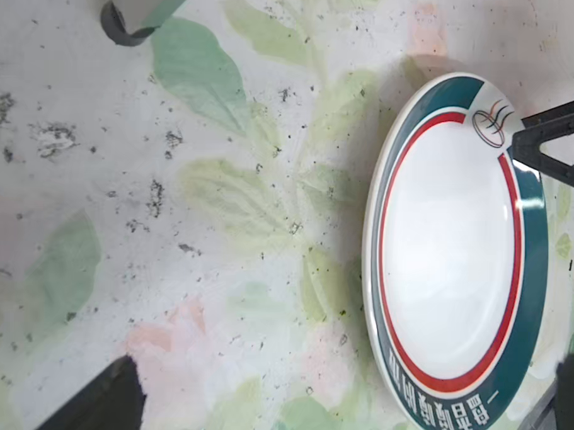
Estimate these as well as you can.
So how far away from us is the spot at (x=545, y=367) in this picture (mm)? No need to be exact. Reply in plain English.
From the lens, the spot at (x=545, y=367) is about 358 mm away.
So how far away from us is the spot at (x=13, y=422) in this picture (mm)? No need to be exact. Reply in plain English.
From the lens, the spot at (x=13, y=422) is about 149 mm away.
So how far away from us is the spot at (x=32, y=170) in this picture (mm)? No need to be exact. Reply in plain English.
From the lens, the spot at (x=32, y=170) is about 145 mm away.
So how far away from us is the spot at (x=154, y=390) in this picture (mm)? No need to be exact. Reply in plain English.
From the lens, the spot at (x=154, y=390) is about 171 mm away.
So how far away from us is the spot at (x=84, y=369) in this picture (mm)? No need to be exact. Reply in plain English.
From the lens, the spot at (x=84, y=369) is about 158 mm away.
So how far away from us is the spot at (x=267, y=96) in this picture (mm)? No need to be exact. Reply in plain English.
From the lens, the spot at (x=267, y=96) is about 190 mm away.
